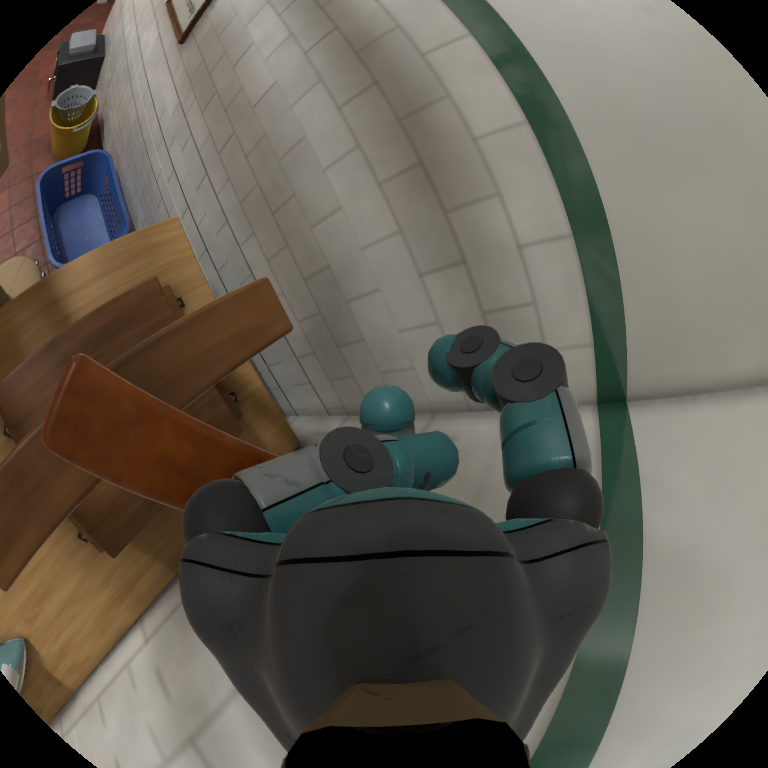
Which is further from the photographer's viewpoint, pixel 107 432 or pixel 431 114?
pixel 431 114

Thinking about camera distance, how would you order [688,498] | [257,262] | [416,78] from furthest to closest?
[257,262]
[416,78]
[688,498]

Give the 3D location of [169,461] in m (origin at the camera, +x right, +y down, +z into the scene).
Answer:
(-0.084, 0.030, 0.088)

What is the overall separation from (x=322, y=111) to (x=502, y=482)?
1.966 ft

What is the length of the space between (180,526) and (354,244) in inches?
23.43

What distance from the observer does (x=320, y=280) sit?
0.497m

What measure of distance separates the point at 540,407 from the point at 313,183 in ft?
1.597

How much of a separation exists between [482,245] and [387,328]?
8.47 inches

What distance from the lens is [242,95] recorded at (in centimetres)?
30.9

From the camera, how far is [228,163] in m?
0.424

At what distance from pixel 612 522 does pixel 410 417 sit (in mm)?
278

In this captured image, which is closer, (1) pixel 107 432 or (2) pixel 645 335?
(1) pixel 107 432

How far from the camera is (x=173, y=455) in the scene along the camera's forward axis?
9.0 centimetres

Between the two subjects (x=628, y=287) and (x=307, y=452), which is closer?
(x=307, y=452)

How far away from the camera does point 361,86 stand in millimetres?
251

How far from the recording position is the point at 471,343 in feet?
0.320

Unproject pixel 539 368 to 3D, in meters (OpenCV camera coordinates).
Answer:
(0.043, -0.004, 0.073)

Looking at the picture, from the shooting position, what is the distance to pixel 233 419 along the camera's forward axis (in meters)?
0.401

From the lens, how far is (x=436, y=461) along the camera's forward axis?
0.095 m

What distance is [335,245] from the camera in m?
0.438

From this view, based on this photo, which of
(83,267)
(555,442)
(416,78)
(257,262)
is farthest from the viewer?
(257,262)

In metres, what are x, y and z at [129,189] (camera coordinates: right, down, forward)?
(-1.071, -0.819, 0.671)

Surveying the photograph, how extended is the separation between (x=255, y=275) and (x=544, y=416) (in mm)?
660
